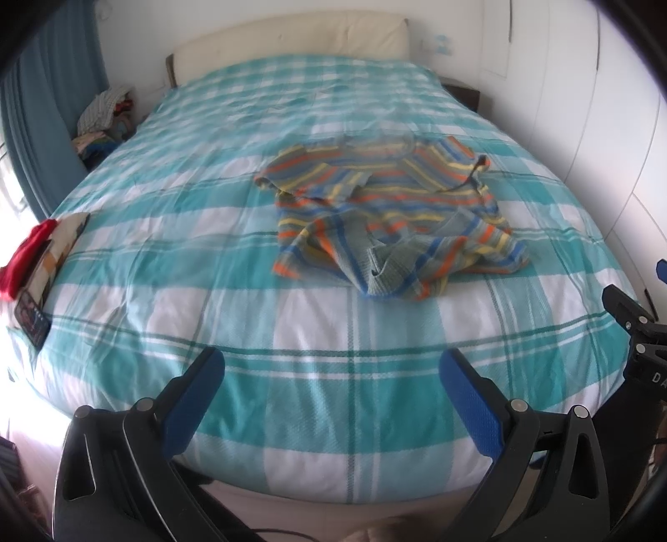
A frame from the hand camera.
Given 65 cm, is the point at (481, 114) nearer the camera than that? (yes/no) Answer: no
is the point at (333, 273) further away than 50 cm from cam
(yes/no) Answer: no
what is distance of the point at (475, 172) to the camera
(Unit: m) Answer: 0.393 m
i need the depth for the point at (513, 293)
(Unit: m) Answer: 0.264 m
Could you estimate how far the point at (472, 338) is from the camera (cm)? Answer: 23.9 cm
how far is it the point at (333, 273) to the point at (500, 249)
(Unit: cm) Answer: 22.8 cm
